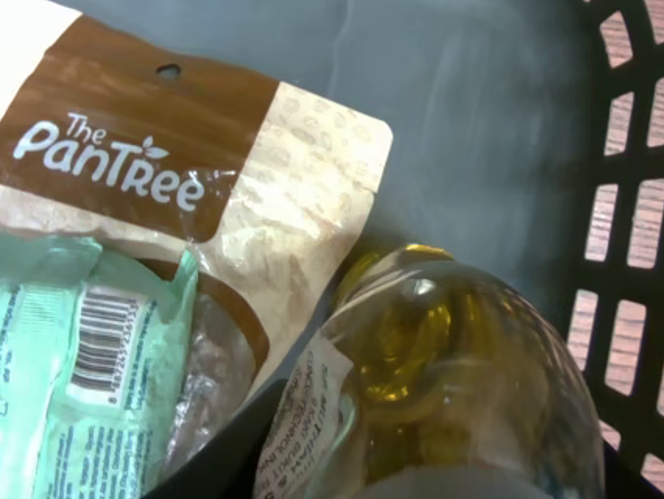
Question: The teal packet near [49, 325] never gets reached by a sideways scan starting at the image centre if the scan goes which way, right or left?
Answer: Right

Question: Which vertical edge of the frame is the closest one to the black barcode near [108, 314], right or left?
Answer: Left

